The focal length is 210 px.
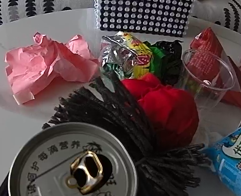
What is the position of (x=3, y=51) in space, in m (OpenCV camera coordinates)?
(-0.201, -0.088, 0.324)

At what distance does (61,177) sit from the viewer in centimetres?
8.6

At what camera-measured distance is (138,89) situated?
20.8cm

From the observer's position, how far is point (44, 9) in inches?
19.44

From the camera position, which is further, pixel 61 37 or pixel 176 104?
pixel 61 37

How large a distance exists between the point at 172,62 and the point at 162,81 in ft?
0.099

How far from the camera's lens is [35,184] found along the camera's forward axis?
8.2 cm

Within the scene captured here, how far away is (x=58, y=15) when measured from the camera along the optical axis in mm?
430

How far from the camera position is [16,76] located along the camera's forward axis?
269mm

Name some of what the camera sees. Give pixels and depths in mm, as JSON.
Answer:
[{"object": "red drink can", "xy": [73, 185], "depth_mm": 84}]

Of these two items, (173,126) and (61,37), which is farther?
(61,37)

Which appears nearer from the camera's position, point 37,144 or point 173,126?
point 37,144

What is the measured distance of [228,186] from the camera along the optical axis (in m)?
0.175

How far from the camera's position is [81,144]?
0.096 metres

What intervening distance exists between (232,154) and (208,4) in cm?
58.1

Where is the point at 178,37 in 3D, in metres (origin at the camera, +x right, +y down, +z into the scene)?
(0.127, -0.128, 0.421)

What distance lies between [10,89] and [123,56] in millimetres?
160

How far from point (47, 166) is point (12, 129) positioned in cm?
16.3
